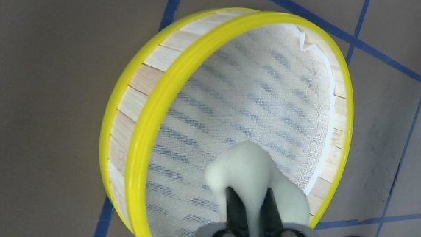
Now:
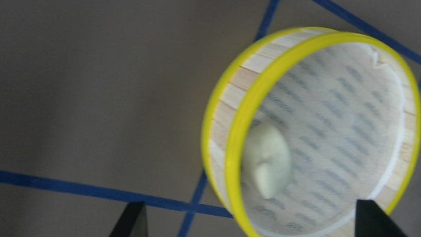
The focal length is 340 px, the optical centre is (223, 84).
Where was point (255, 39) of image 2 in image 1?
[160, 27]
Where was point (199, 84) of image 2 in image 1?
[91, 89]
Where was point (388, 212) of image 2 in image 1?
[325, 206]
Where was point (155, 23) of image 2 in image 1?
[14, 14]
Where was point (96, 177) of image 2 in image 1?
out of view
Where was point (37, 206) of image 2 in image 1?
out of view
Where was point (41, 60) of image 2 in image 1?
out of view
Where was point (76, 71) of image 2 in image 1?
out of view
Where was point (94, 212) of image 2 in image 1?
out of view
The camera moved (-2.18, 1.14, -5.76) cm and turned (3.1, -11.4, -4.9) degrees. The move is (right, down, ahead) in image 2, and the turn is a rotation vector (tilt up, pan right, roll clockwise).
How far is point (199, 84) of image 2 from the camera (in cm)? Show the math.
Match in image 1: (91, 89)
Lens distortion: small
Without the rotation = (91, 89) rotated by (-3.1, 11.4, 4.9) degrees = (163, 99)
Shift in x = 163 - 199 = -36 px
Pixels from centre = 163 - 223 = -60 px
Depth = (focal length * move right - pixels from centre * move ahead) / shift = (340 * (-2.18) - (-60) * (-5.76)) / (-36) = (-741.2 - 345.6) / (-36) = -1086.8 / (-36) = 30.2 cm
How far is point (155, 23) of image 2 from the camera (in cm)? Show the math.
Match in image 1: (14, 14)
Lens distortion: small
Without the rotation = (14, 14) rotated by (-3.1, 11.4, 4.9) degrees = (105, 25)
Shift in x = 105 - 155 = -50 px
Pixels from centre = 105 - 223 = -118 px
Depth = (focal length * move right - pixels from centre * move ahead) / shift = (340 * (-2.18) - (-118) * (-5.76)) / (-50) = (-741.2 - 679.68) / (-50) = -1420.88 / (-50) = 28.4 cm
